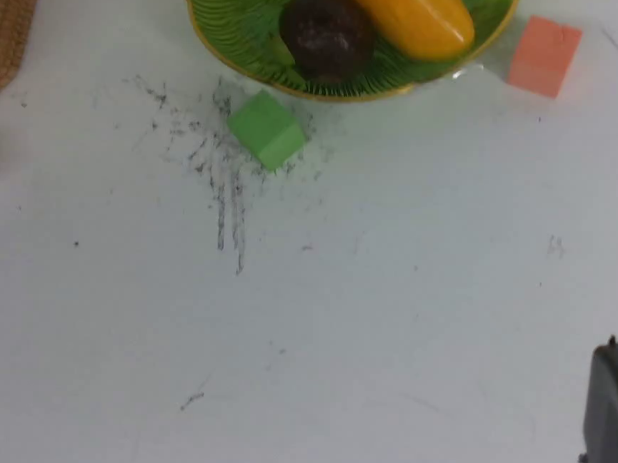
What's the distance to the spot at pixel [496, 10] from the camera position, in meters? Approximately 0.425 meters.
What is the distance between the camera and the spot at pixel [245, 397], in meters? Somewhere near 0.411 meters.
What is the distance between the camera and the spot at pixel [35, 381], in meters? Maybe 0.443 meters.
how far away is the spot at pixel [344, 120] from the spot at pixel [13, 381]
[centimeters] About 27.9 centimeters, straight-line.
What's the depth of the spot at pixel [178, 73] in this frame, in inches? Looks like 19.4 inches.
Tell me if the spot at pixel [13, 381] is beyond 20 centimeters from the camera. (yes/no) Yes
